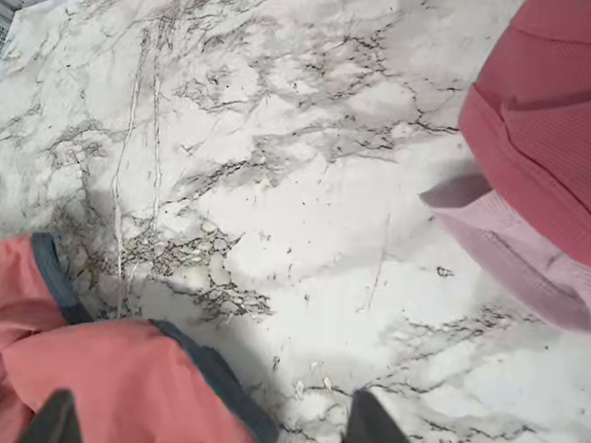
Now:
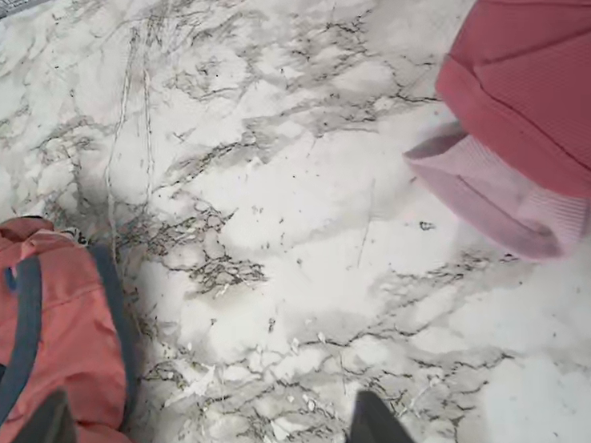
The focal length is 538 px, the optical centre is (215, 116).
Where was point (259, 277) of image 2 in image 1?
[264, 310]
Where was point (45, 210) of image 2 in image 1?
[53, 216]
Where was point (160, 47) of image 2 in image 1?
[171, 51]
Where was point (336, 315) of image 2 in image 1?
[344, 360]
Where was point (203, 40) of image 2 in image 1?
[215, 46]
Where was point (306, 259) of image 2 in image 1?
[314, 296]
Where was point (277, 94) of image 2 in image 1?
[289, 111]
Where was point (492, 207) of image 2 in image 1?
[517, 260]
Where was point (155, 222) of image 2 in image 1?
[161, 239]
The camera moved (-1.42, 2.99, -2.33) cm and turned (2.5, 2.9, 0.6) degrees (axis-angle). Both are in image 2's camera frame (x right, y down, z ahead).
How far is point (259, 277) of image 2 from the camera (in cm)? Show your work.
In image 1: (264, 310)
Lens distortion: small, but non-square pixels can throw off triangulation
Estimated depth ≈ 37.1 cm
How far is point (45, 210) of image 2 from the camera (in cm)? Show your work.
In image 1: (53, 216)
Lens distortion: small, but non-square pixels can throw off triangulation
Estimated depth ≈ 55.9 cm
